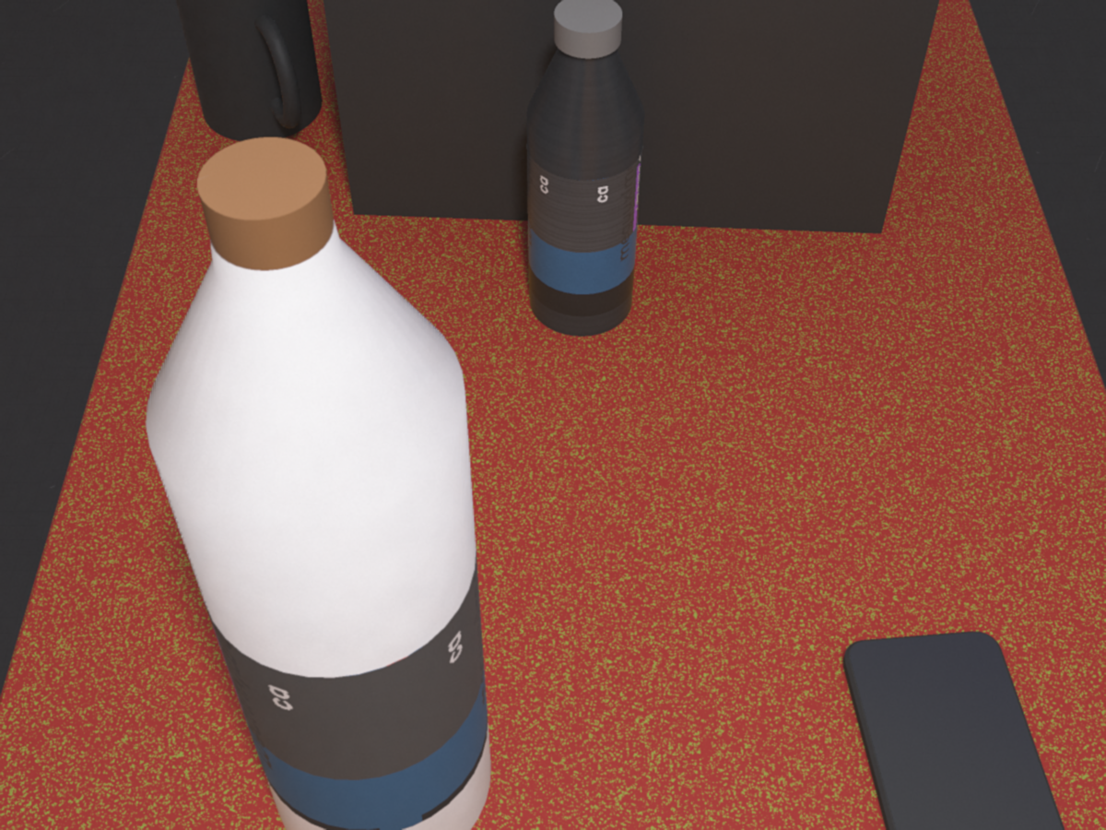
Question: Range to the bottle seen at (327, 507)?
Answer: 35.0 cm.

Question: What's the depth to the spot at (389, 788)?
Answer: 47.2 cm.

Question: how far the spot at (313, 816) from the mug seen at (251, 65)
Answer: 45.7 cm.

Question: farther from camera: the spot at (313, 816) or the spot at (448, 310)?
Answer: The spot at (448, 310).

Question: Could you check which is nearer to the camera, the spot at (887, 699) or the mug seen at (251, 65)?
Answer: The spot at (887, 699).

